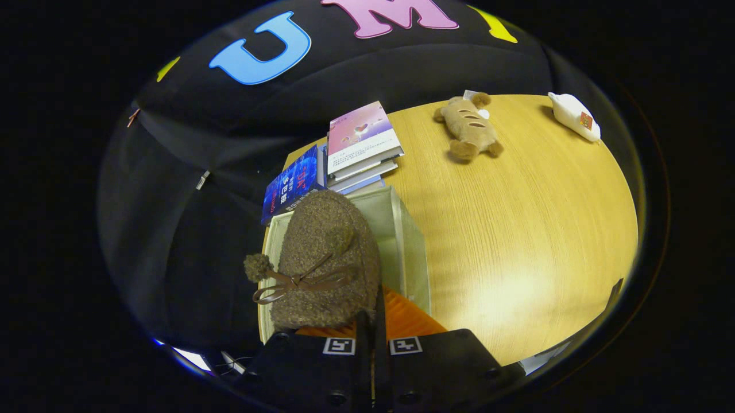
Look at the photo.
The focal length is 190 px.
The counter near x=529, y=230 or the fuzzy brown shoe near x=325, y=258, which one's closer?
For the fuzzy brown shoe near x=325, y=258 versus the counter near x=529, y=230, closer to the camera is the fuzzy brown shoe.
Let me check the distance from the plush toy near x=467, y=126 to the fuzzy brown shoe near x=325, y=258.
The 3D distance between the plush toy near x=467, y=126 and the fuzzy brown shoe near x=325, y=258 comes to 389mm.
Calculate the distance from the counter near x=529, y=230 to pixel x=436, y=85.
The straight-line distance between the counter near x=529, y=230 and pixel x=436, y=85 is 579mm.
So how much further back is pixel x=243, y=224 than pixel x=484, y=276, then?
Behind pixel x=484, y=276, at a greater camera distance, sits pixel x=243, y=224, by 515mm.
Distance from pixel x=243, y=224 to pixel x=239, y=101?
Pixel x=239, y=101 and pixel x=243, y=224 are 647mm apart.
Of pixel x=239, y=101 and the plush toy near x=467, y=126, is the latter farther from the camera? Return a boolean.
False
